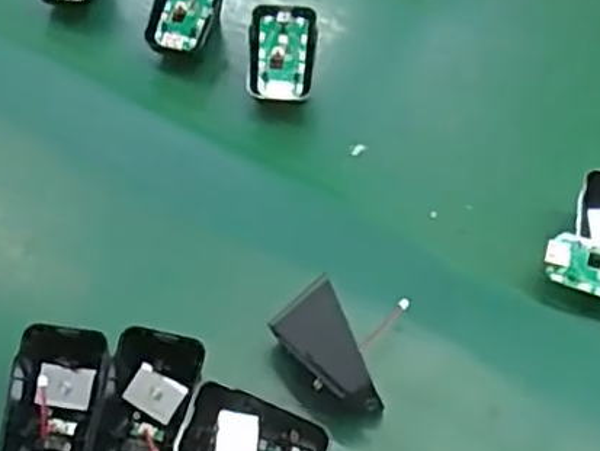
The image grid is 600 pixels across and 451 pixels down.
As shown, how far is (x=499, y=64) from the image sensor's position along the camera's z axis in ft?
1.975

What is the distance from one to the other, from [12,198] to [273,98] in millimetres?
174

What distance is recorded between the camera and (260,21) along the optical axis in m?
0.574

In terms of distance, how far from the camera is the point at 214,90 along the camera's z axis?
60.0cm

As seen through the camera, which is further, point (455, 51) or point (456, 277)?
point (455, 51)

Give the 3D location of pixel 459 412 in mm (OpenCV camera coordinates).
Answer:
(82, 96, 439)

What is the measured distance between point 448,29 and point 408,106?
0.284 feet

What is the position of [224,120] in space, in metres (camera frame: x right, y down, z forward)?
(-0.051, -0.071, 0.585)

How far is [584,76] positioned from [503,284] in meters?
0.193

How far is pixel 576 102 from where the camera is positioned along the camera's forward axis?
586 mm

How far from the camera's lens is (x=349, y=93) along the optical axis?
1.887ft

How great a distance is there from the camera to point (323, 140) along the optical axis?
56.2cm

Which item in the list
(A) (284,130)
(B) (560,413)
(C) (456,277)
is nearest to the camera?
(B) (560,413)

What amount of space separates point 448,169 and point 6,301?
276 millimetres

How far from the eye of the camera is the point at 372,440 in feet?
1.412

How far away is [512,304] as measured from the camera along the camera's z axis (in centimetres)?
48.3

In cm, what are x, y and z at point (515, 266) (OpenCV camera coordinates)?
(12.6, 2.4, 50.1)

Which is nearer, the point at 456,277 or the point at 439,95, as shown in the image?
the point at 456,277

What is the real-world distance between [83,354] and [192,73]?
25.1 centimetres

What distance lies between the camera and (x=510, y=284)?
1.614 ft

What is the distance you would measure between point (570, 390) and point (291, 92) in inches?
10.01

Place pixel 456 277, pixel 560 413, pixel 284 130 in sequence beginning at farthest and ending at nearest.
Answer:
pixel 284 130, pixel 456 277, pixel 560 413
